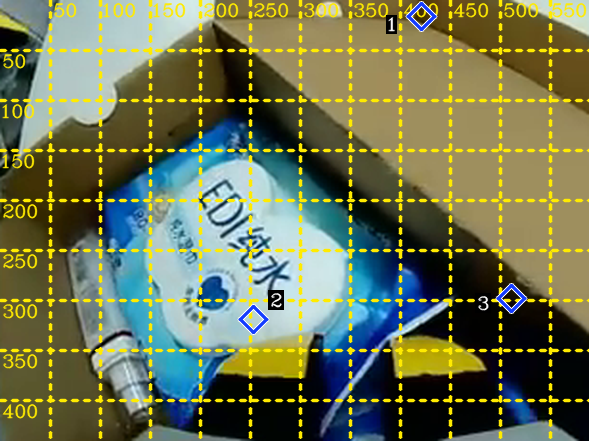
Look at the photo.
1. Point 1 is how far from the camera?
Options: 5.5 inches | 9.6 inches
9.6 inches
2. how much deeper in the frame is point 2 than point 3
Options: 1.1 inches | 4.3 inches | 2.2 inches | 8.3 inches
2.2 inches
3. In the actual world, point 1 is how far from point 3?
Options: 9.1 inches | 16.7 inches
9.1 inches
